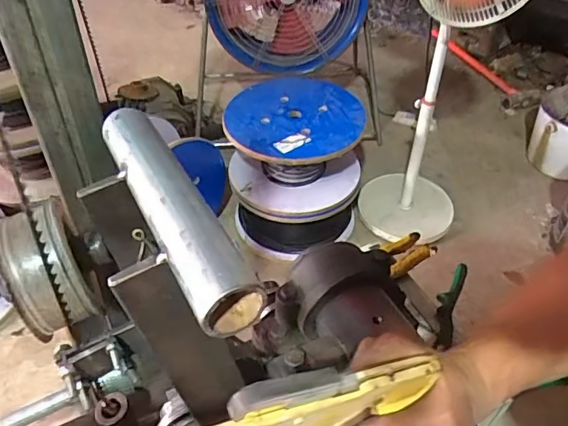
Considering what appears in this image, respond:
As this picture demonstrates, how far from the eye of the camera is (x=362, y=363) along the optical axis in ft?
1.11

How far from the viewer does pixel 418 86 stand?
2.16m

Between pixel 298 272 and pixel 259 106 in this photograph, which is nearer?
pixel 298 272

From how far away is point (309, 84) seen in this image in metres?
1.64

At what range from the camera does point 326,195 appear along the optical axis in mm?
1494

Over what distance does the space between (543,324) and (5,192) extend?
160.8 centimetres

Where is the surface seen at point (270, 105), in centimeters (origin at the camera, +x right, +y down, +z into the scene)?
(-4.0, -32.2, 148.9)

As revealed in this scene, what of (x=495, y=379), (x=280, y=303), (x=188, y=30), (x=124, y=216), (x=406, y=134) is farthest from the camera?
(x=188, y=30)

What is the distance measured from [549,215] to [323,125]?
0.89 metres

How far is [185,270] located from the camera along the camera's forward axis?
0.24 metres

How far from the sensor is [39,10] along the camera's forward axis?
30.5cm

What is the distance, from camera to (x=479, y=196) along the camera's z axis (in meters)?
1.79

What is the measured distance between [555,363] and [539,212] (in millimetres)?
1536

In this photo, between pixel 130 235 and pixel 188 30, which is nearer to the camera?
pixel 130 235

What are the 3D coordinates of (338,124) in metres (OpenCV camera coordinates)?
(0.159, -0.257, 1.439)

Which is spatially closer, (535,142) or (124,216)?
(124,216)

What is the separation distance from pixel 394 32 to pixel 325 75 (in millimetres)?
783

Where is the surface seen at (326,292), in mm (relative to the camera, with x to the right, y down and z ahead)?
(46, 86, 538)

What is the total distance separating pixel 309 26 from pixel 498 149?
990 millimetres

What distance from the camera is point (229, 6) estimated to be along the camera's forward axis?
1.75 m

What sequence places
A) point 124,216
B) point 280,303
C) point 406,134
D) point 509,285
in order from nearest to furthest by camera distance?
point 124,216 < point 280,303 < point 509,285 < point 406,134

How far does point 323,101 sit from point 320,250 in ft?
3.35

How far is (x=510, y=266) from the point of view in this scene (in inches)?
61.08
